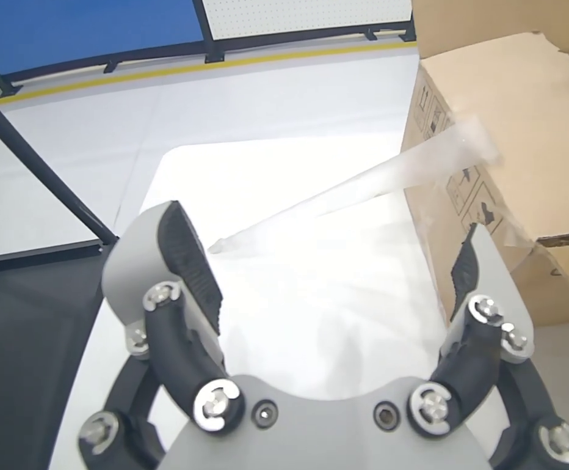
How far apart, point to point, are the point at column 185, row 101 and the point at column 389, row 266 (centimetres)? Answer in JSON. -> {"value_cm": 180.9}
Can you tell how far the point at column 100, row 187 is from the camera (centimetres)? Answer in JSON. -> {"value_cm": 137.7}
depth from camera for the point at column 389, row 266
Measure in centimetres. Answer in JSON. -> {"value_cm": 32.5}
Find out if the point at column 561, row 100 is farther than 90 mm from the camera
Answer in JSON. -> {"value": true}
